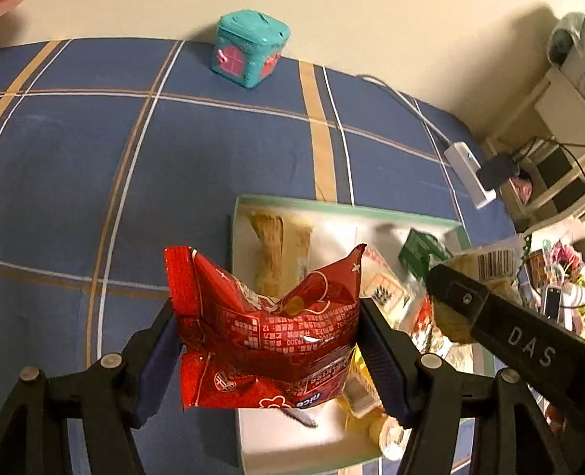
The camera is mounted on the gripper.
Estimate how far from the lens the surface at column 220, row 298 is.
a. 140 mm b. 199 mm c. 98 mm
c. 98 mm
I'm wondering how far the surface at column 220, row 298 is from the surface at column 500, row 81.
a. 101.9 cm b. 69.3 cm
b. 69.3 cm
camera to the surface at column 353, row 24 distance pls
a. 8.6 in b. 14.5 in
b. 14.5 in
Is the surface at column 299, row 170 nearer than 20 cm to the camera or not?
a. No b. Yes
a. No
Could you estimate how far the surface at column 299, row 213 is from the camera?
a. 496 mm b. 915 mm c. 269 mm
c. 269 mm
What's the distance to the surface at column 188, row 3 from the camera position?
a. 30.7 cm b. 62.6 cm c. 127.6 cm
a. 30.7 cm
